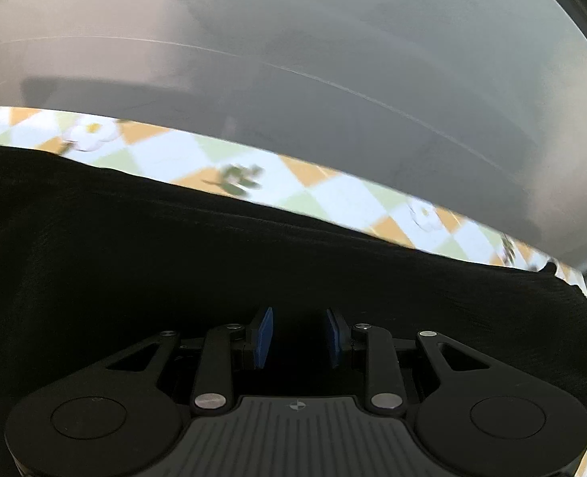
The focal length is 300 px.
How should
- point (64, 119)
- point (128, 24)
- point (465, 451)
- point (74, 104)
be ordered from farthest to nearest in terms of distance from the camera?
1. point (74, 104)
2. point (128, 24)
3. point (64, 119)
4. point (465, 451)

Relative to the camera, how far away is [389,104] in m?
0.347

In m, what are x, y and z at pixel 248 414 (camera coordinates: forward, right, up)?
(0.055, -0.010, -0.037)

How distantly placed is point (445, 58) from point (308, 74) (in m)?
0.177

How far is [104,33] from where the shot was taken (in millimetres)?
293

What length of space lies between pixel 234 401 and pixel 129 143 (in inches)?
8.89

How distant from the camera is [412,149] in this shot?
396 millimetres

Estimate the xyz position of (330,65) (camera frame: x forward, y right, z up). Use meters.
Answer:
(0.327, 0.044, 0.218)

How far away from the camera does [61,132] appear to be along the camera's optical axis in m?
0.194

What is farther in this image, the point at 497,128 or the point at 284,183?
the point at 497,128

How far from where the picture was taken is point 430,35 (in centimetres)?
25.3

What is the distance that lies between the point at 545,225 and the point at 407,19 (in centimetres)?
46.0

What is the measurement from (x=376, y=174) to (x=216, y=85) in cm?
28.1

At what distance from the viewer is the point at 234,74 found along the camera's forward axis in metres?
0.364

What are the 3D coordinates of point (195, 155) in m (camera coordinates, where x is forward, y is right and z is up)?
(0.225, -0.079, 0.067)

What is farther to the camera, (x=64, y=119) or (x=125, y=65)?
(x=125, y=65)

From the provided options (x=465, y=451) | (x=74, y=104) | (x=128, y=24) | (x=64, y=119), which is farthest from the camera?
(x=74, y=104)

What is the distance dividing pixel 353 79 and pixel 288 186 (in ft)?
0.674

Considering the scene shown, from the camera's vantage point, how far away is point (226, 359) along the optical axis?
7.8cm

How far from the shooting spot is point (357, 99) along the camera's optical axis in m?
0.357

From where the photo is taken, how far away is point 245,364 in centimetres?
9.1

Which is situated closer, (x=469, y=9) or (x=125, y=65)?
(x=469, y=9)

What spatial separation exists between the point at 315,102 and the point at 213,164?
0.727ft
